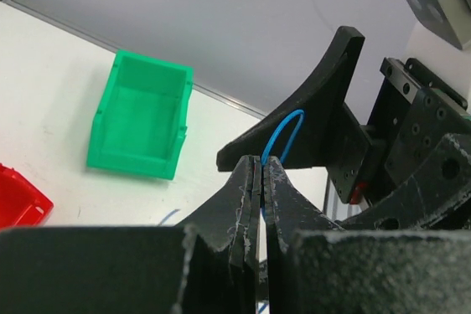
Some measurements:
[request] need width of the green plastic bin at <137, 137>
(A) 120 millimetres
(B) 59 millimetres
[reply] (A)
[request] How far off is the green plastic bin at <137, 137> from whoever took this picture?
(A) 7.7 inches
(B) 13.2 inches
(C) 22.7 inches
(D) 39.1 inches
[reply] (C)
